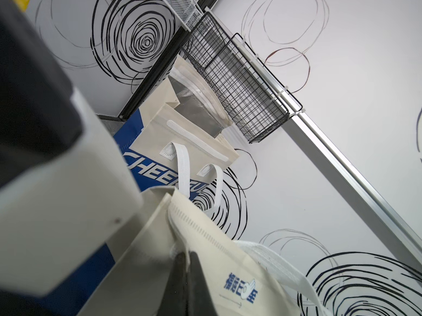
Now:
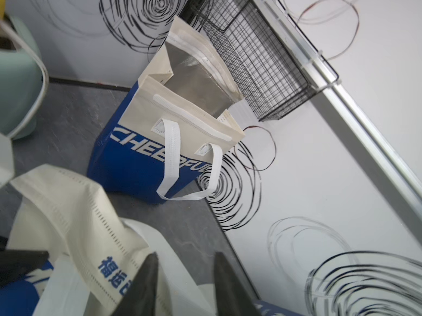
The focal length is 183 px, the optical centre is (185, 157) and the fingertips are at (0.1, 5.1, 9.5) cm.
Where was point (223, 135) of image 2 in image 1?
[222, 156]
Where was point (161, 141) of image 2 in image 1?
[168, 164]
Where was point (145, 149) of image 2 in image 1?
[151, 173]
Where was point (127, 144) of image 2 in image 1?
[135, 168]
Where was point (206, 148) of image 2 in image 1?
[207, 169]
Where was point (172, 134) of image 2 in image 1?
[183, 156]
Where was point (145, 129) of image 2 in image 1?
[154, 152]
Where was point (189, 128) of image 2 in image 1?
[194, 150]
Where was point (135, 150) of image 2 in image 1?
[142, 174]
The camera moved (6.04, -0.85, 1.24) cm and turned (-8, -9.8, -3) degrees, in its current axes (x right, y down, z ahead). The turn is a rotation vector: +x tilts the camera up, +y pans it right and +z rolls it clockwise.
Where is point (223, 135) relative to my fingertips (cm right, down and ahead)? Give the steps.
In image 1: (222, 156)
Lens distortion: small
Without the rotation = (222, 156) rotated by (8, 9.8, 3) degrees = (257, 132)
Shift in x = 257 - 223 = 34 px
Pixels from centre = 257 - 185 = 72 px
Depth = (focal length × move right - pixels from centre × move ahead) / shift = (183 × 6.04 - 72 × 1.24) / 34 = (1105.32 - 89.28) / 34 = 1016.04 / 34 = 29.9 cm
Right of the camera ≈ 6.2 cm
Down from the camera ≈ -3.3 cm
From the fingertips = (right, down, depth) - fingertips = (6.2, -3.3, 29.9) - (0.1, 5.1, 9.5) = (6.1, -8.4, 20.4) cm
Between the fingers? no
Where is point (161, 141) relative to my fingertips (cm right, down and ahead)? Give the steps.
In image 1: (168, 164)
Lens distortion: small
Without the rotation = (168, 164) rotated by (8, 9.8, 3) degrees = (200, 138)
Shift in x = 200 - 161 = 39 px
Pixels from centre = 200 - 185 = 15 px
Depth = (focal length × move right - pixels from centre × move ahead) / shift = (183 × 6.04 - 15 × 1.24) / 39 = (1105.32 - 18.6) / 39 = 1086.72 / 39 = 27.9 cm
Right of the camera = (x - centre x) × depth / focal length = (161 - 185) × 27.9 / 183 = -3.7 cm
Down from the camera = (y - centre y) × depth / focal length = (141 - 157) × 27.9 / 183 = -2.4 cm
From the fingertips = (right, down, depth) - fingertips = (-3.7, -2.4, 27.9) - (0.1, 5.1, 9.5) = (-3.8, -7.5, 18.4) cm
Between the fingers? no
